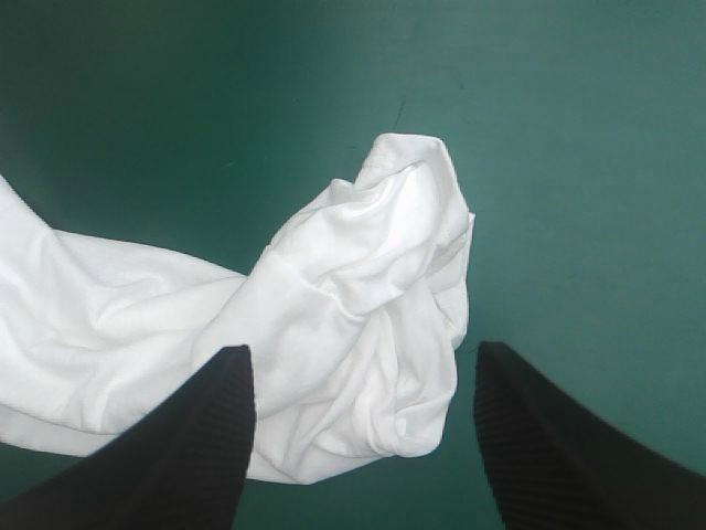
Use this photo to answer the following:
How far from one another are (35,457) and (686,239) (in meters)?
0.406

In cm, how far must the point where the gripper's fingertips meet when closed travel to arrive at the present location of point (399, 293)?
15.8

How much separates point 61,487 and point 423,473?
274mm

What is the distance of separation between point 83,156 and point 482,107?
25.5cm

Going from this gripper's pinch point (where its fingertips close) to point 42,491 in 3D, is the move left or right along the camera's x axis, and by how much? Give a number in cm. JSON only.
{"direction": "left", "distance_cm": 4.0}

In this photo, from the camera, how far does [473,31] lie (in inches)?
12.90

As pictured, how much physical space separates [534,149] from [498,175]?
2.5 cm

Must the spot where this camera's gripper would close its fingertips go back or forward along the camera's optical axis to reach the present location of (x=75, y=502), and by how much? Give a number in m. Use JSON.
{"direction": "back", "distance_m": 0.057}

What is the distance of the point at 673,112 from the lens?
1.009ft

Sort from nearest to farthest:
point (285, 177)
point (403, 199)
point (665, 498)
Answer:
point (665, 498) → point (403, 199) → point (285, 177)

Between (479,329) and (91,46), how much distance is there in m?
0.306

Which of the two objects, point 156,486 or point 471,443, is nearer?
point 156,486

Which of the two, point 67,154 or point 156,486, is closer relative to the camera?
point 156,486

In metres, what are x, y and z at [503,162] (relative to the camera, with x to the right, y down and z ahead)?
(0.088, -0.045, 0.319)

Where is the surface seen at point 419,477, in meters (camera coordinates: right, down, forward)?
(0.038, 0.135, 0.312)

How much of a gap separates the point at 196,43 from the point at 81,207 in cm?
12.9

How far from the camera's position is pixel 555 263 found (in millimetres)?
311

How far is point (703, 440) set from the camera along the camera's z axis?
292 millimetres

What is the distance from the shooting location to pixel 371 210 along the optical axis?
275mm

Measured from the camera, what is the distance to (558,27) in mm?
321

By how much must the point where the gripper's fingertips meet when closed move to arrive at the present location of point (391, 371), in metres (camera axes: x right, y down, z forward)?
(0.019, 0.038, 0.168)

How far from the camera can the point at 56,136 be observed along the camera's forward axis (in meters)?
0.360

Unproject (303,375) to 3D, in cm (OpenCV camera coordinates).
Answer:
(-2.4, 6.8, 27.2)

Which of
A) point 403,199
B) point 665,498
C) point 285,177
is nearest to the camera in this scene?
point 665,498

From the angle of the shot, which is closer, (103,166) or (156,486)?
(156,486)

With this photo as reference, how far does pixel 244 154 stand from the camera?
1.120ft

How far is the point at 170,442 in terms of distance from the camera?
0.081 m
